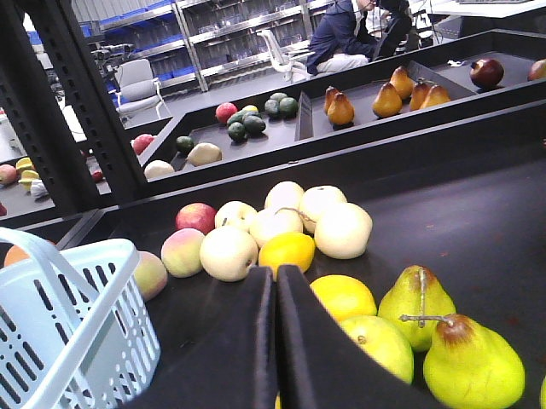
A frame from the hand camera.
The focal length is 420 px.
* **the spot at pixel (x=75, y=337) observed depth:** 0.35 m
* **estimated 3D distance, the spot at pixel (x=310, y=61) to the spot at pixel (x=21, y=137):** 2.72 m
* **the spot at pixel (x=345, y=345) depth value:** 0.08 m
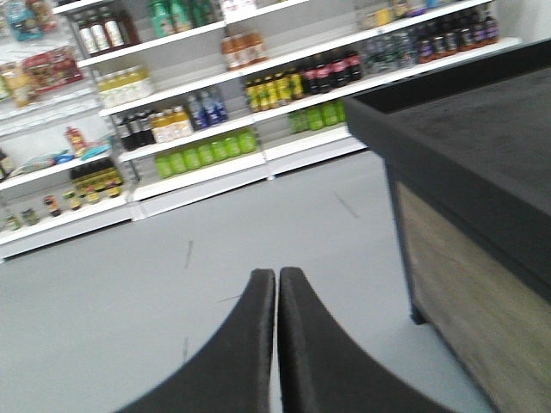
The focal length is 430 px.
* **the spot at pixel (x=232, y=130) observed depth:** 2.92 m
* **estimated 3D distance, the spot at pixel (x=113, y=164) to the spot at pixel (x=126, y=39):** 0.87 m
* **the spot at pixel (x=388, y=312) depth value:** 1.44 m
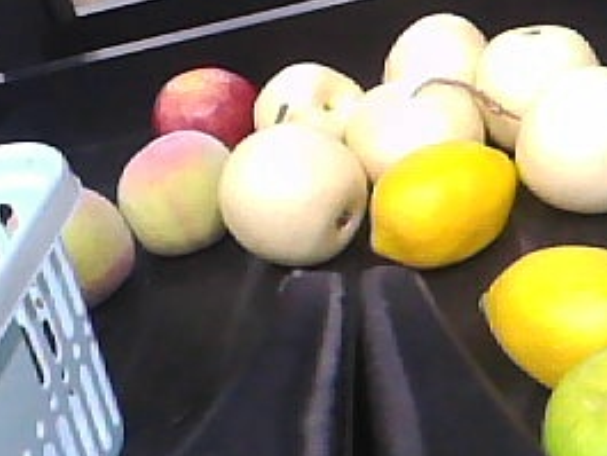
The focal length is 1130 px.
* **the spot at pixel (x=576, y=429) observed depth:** 0.41 m
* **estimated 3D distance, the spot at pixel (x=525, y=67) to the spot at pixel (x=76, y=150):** 0.40 m
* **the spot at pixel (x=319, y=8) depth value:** 0.84 m
